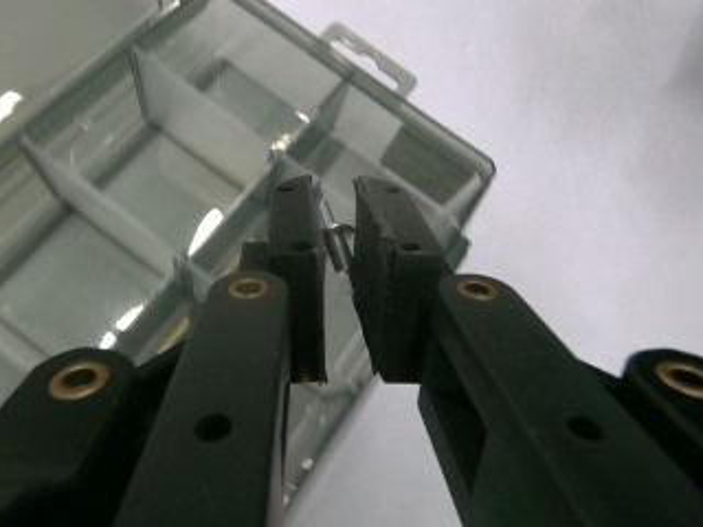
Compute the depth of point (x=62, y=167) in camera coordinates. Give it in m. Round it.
0.14 meters.

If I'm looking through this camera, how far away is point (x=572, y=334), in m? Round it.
0.21 meters.

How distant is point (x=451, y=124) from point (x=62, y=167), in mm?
171 millimeters.

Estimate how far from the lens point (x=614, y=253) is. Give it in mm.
234 millimeters.

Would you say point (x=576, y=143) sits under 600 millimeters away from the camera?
Yes.

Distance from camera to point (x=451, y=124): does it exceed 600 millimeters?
No.

